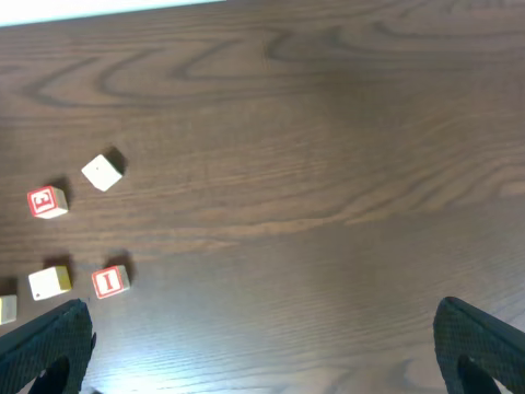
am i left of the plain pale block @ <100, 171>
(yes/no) no
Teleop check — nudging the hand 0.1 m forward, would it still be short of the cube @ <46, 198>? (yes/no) yes
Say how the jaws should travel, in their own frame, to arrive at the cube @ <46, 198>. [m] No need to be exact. left by 0.26 m, then down by 0.11 m, then forward by 0.31 m
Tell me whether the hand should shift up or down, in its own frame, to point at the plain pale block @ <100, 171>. down
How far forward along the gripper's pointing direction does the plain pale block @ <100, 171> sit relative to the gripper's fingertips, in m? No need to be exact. approximately 0.33 m
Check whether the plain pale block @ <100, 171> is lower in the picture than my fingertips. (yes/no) no
